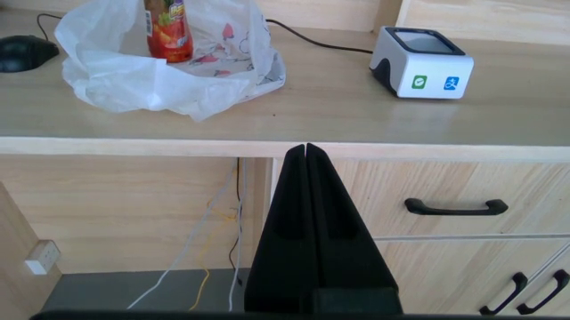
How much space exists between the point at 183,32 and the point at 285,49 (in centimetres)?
17.3

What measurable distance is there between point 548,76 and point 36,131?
703 millimetres

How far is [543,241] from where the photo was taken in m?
0.403

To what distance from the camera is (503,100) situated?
1.245ft

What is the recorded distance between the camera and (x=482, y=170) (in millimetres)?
312

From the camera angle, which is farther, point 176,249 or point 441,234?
point 176,249

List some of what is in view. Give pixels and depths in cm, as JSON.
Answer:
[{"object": "black mouse", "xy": [21, 53], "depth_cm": 36.5}]

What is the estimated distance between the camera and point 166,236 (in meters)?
1.048

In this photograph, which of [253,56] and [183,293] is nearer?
[253,56]

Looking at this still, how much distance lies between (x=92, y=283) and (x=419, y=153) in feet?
4.164

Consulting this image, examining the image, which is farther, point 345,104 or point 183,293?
point 183,293

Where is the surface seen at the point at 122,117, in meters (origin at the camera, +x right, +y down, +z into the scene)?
(-0.156, -0.048, 0.286)

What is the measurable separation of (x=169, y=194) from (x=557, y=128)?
0.906 m

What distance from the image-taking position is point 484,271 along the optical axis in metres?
0.439

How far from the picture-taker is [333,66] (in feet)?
1.469

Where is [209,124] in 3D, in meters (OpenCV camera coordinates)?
(-0.070, -0.042, 0.290)

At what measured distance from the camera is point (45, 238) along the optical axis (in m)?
1.010

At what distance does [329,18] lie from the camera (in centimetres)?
62.8
